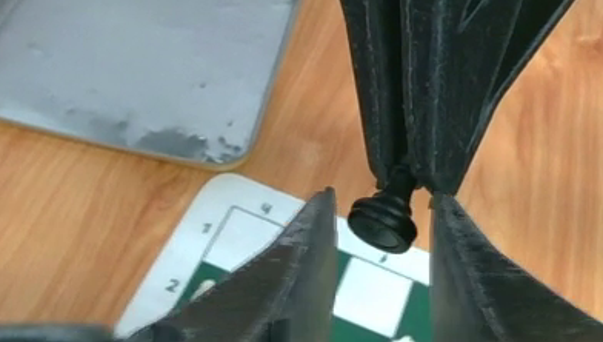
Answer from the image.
more distant of the surface at [128, 33] / the surface at [160, 216] - The surface at [128, 33]
depth to the surface at [417, 305] - 37 centimeters
depth reading for the surface at [557, 256] - 40 centimeters
the surface at [189, 219] depth - 39 centimeters
d(the surface at [417, 305], the surface at [160, 216]) - 15 centimeters
